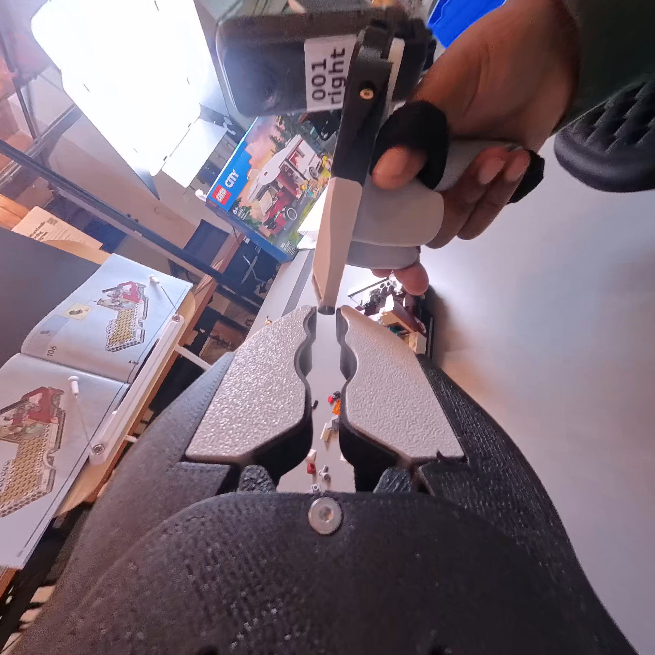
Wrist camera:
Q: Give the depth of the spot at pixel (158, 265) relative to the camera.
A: Looks like 404.4 cm.
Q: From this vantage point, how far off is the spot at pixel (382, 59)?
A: Roughly 11.8 cm from the viewpoint.
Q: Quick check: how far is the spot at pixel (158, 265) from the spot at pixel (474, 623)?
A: approx 482.2 cm
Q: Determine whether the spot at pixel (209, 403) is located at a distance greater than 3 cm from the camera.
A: yes
